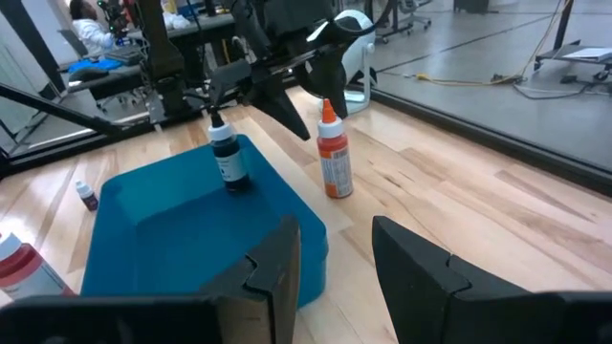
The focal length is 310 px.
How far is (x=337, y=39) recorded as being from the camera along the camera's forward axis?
33.4 centimetres

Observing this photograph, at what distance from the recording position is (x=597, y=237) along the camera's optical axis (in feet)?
0.913

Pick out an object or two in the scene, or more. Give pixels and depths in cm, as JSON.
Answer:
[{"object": "dark bottle", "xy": [228, 157], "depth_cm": 39.6}]

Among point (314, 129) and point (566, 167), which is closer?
point (566, 167)

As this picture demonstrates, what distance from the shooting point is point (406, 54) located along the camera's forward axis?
3.813 m

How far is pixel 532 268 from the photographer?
0.264 m

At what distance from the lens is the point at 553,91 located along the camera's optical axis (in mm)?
2418

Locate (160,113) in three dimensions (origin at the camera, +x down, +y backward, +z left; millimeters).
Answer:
(-141, -718, 341)

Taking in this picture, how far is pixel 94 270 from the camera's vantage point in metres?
0.257

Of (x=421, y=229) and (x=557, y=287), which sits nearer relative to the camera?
(x=557, y=287)

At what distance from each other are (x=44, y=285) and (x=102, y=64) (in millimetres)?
1108

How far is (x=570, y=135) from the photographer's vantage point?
1913mm

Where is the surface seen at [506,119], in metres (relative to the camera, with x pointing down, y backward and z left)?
(-0.386, -2.195, -1.419)

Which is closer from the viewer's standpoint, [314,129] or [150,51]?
[314,129]

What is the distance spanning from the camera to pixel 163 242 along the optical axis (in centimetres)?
37.2

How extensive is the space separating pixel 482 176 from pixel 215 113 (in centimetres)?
33.3

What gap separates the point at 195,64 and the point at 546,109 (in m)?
2.383

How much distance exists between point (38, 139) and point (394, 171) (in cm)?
405.0
